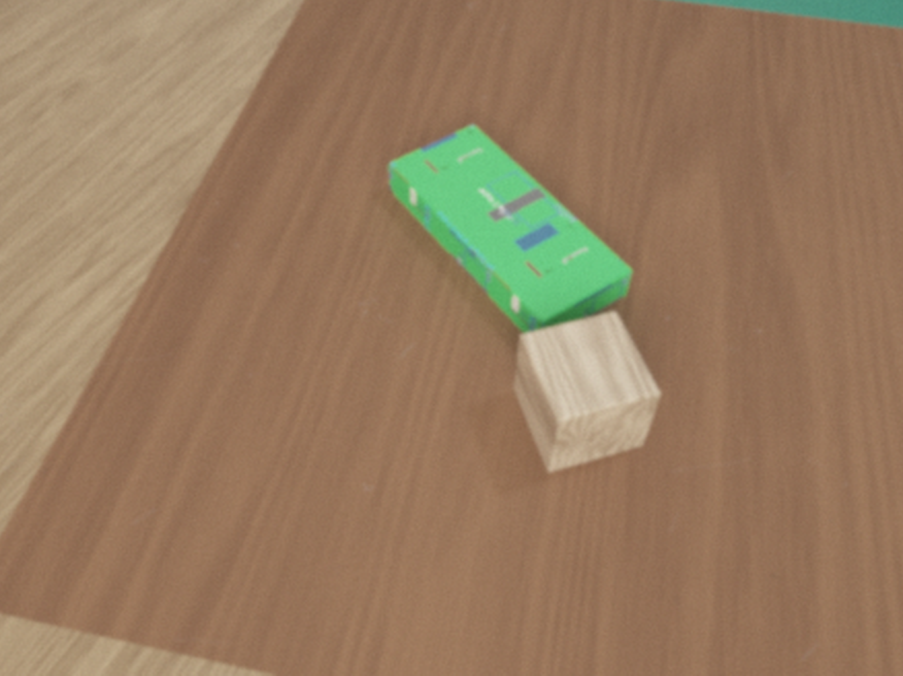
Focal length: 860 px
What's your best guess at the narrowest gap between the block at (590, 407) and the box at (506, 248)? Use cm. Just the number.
1.7

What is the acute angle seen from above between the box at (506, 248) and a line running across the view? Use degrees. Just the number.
55

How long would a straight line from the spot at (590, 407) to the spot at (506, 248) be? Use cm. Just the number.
10.2

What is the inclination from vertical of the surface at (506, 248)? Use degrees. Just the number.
90

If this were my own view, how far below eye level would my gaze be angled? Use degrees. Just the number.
54

